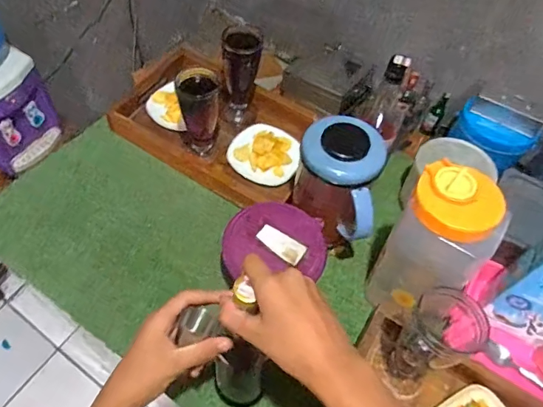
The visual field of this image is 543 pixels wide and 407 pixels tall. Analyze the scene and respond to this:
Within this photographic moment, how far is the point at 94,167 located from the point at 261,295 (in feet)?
1.811

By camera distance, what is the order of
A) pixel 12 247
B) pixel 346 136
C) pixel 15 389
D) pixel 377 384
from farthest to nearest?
pixel 15 389
pixel 12 247
pixel 346 136
pixel 377 384

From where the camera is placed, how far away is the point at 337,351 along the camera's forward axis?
0.382 m

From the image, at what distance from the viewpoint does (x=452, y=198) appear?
0.520 metres

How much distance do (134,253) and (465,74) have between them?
1638mm

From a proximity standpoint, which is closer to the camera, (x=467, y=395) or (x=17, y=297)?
(x=467, y=395)

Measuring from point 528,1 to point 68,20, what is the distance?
5.869ft

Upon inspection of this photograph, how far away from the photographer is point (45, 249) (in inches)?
28.36

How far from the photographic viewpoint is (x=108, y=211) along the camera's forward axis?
2.563 feet

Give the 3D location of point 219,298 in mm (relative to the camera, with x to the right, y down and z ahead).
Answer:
(-57, 98, 460)

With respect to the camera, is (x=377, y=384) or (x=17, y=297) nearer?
(x=377, y=384)

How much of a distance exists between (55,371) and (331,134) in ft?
4.963

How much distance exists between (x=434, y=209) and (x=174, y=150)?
1.690 ft

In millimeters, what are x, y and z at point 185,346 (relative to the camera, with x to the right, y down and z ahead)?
(-90, 143, 448)

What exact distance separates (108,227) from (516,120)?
56.79 inches

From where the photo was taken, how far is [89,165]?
81.9 cm

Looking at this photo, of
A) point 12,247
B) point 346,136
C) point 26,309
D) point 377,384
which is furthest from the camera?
point 26,309

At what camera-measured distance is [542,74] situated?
5.608 feet

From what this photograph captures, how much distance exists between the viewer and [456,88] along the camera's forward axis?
1.902 meters

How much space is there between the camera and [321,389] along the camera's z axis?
0.372 metres

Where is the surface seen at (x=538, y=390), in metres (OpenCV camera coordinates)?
(0.367, 0.258, 0.672)

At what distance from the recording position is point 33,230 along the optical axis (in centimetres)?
73.9

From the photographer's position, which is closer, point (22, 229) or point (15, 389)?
point (22, 229)
